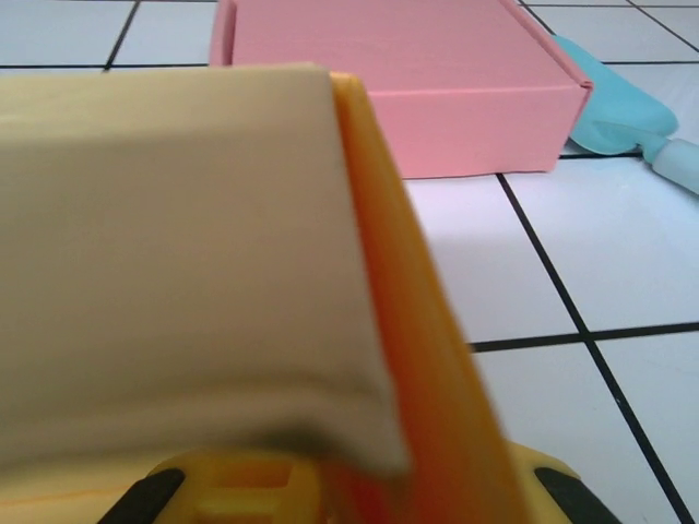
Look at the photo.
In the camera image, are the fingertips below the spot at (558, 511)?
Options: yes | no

no

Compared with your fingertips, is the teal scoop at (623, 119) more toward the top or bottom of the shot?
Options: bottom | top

top

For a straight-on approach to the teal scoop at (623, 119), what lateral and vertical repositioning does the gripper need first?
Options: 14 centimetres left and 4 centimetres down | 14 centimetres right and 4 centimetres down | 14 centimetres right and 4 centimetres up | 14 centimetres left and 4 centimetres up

14 centimetres right and 4 centimetres up

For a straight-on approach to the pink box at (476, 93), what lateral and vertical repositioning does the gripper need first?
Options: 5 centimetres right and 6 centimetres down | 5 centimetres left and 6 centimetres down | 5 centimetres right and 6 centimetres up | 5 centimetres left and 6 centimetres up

5 centimetres right and 6 centimetres up

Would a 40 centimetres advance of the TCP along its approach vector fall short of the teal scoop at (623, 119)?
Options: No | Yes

No

